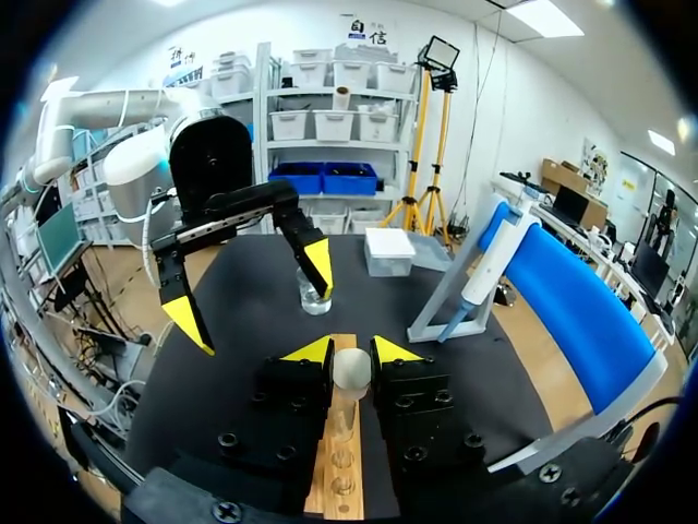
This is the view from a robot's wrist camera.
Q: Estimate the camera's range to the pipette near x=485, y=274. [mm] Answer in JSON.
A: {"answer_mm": 220}
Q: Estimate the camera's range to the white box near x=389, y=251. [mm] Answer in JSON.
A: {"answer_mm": 520}
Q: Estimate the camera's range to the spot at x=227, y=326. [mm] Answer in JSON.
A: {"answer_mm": 380}
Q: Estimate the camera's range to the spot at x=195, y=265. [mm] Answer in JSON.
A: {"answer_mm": 1726}
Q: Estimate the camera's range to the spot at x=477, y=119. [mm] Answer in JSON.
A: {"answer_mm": 1902}
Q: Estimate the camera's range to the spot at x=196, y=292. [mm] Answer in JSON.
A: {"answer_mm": 447}
